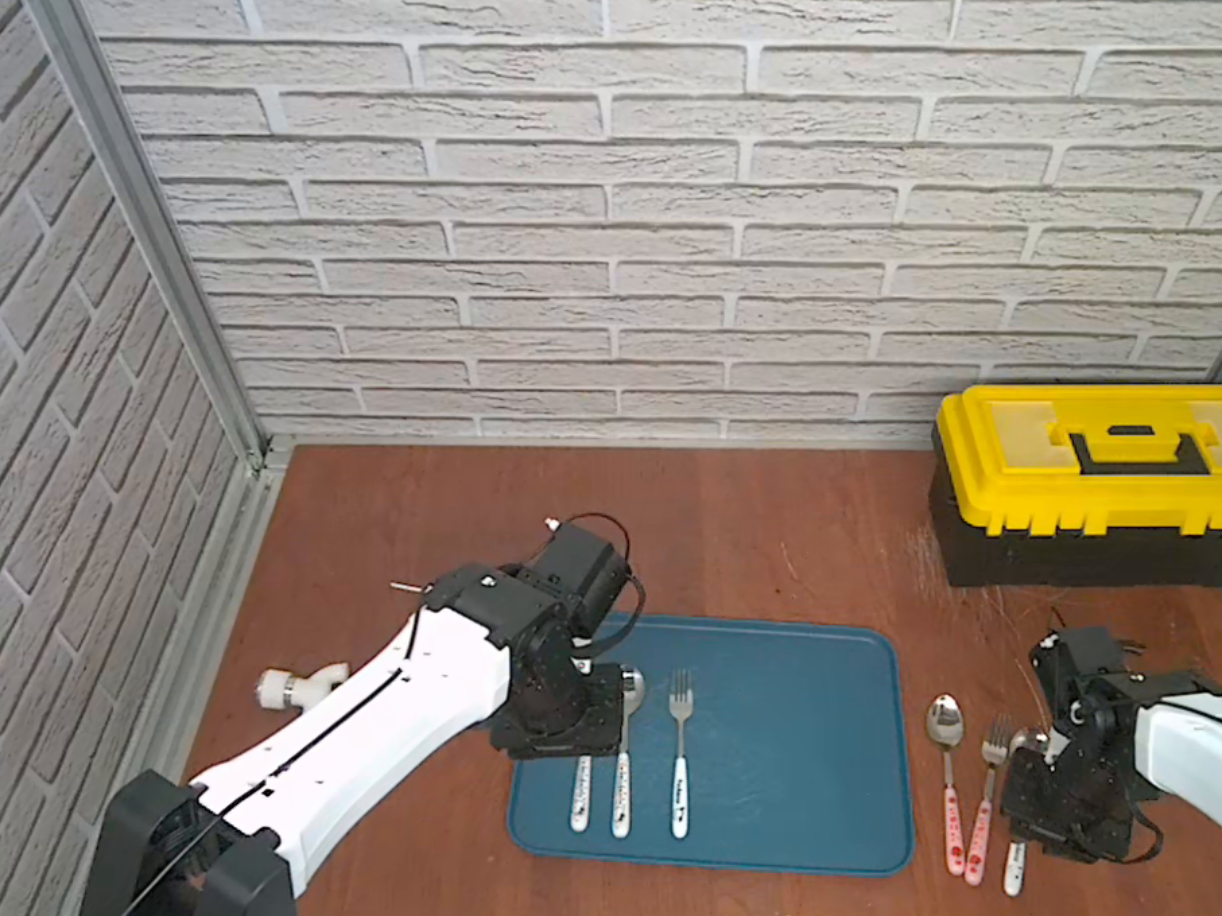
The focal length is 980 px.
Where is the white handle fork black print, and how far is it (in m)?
(681, 699), 0.997 m
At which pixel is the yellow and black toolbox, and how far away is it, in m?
(1032, 486), 0.977 m
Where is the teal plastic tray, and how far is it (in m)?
(798, 732), 0.978 m
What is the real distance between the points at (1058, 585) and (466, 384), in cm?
73.4
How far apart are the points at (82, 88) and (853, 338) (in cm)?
81.1
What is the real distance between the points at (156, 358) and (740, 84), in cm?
67.2
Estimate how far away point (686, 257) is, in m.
1.061
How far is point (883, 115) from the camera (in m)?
0.941
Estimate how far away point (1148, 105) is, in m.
0.928
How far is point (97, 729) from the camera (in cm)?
95.2
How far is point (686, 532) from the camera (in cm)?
115.2
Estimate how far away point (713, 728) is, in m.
0.980
